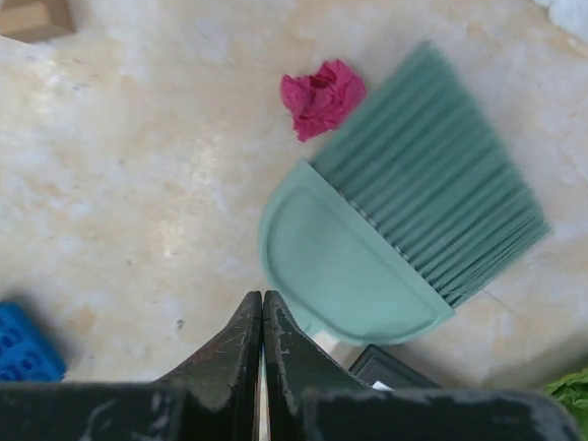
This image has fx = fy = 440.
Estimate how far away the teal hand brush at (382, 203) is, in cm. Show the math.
Actual size ~ 10.7 cm
Edges: (330, 142), (465, 299)
Apparent size = sqrt((465 - 330)**2 + (299 - 142)**2) = 207 px
Distance from the camera = focal length * actual size / apparent size = 440 * 10.7 / 207 = 22.7 cm
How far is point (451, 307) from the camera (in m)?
0.227
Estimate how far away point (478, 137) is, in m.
0.207
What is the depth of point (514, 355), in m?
0.240
